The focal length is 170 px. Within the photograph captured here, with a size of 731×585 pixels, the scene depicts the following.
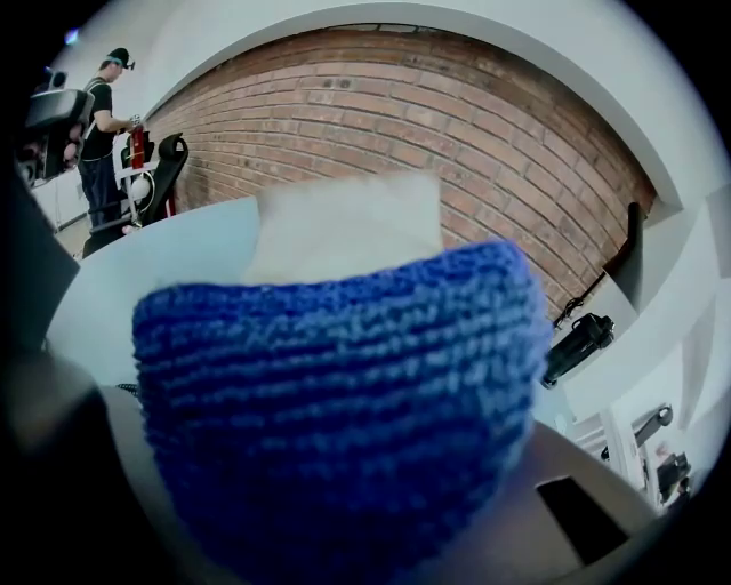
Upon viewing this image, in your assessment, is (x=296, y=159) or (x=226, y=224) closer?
(x=226, y=224)

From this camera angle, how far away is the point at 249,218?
16.57 inches

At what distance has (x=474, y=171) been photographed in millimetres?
360

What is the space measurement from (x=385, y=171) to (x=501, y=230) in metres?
0.378

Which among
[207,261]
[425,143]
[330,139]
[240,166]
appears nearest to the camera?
[207,261]

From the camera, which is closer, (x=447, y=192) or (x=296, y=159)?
(x=447, y=192)

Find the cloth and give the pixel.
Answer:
(342, 400)

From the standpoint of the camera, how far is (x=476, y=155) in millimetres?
336

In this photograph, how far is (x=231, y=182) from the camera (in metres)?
0.711

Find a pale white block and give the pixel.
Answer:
(342, 223)

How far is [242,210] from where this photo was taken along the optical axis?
1.438 ft

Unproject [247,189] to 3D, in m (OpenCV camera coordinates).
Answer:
(-0.602, -0.516, 0.691)

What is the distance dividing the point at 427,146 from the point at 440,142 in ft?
0.119

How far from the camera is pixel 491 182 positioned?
1.160ft

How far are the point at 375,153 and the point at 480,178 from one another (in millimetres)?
307

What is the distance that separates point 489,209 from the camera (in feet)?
1.280

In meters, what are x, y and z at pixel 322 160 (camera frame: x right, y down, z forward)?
(-0.152, -0.451, 0.502)

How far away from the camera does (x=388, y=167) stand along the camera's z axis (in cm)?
44.2

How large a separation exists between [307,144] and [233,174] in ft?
1.801
